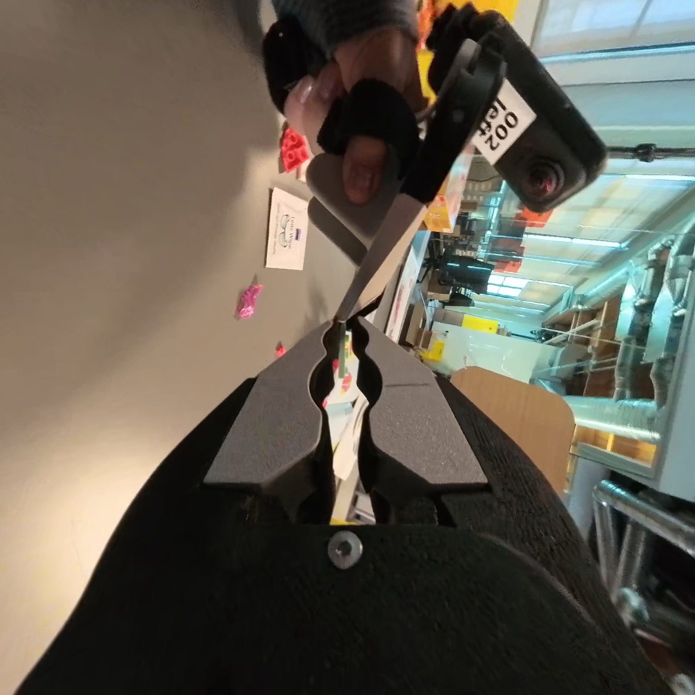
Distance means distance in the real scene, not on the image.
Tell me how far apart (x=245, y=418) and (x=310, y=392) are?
20mm

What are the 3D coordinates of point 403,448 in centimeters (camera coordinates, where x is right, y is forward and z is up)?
(1.4, 7.2, -2.5)

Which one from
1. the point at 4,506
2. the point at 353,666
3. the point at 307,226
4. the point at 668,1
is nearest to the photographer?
the point at 353,666

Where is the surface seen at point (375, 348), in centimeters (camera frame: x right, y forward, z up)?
(1.0, 11.0, 0.0)

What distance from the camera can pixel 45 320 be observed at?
0.371ft

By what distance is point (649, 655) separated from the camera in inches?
90.50

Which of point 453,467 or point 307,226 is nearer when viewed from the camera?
point 453,467

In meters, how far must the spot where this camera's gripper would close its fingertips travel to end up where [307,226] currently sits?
0.140

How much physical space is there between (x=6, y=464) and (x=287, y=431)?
0.124 metres

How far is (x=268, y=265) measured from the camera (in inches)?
8.68

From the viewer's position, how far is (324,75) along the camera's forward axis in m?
0.142

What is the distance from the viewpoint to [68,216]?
111 millimetres

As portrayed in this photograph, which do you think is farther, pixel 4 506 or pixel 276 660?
pixel 4 506

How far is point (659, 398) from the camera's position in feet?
9.591

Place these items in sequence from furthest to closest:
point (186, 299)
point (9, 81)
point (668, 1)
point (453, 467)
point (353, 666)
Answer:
1. point (668, 1)
2. point (186, 299)
3. point (9, 81)
4. point (453, 467)
5. point (353, 666)

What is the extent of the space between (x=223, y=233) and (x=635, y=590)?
13.368 ft

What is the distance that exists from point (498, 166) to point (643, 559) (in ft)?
12.834

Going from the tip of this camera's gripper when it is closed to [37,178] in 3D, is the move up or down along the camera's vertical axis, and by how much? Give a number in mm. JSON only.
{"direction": "up", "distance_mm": 45}

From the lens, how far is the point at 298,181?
0.755ft

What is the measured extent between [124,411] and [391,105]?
7.56 inches

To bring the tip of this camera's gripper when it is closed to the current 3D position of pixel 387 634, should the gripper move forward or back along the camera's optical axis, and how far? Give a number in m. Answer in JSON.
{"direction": "back", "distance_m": 0.112}

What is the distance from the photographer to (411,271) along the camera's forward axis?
66.0cm

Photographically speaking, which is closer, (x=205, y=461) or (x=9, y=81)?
(x=205, y=461)

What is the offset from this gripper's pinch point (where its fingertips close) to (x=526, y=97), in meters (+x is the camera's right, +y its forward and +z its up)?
(0.098, 0.006, 0.123)

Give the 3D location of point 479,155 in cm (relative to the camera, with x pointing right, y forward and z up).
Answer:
(144.6, 320.4, 210.6)

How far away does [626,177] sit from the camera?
349.0 cm

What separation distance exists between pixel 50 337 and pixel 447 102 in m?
0.191
